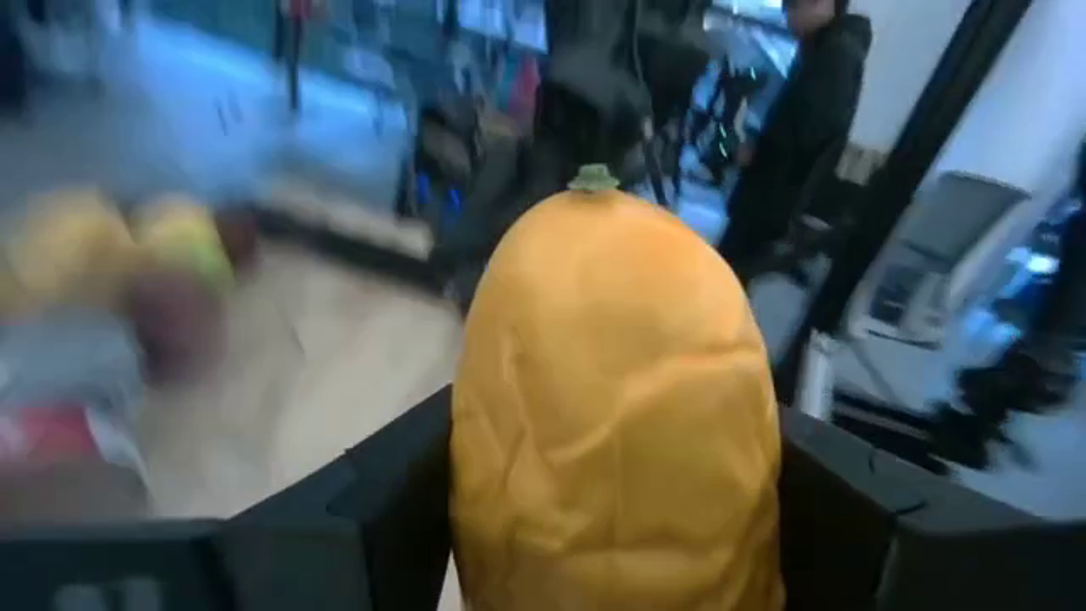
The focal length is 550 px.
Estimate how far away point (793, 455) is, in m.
0.078
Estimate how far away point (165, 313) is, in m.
0.383
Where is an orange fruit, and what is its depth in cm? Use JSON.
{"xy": [613, 391], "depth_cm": 7.1}
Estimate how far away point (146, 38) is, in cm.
430.9
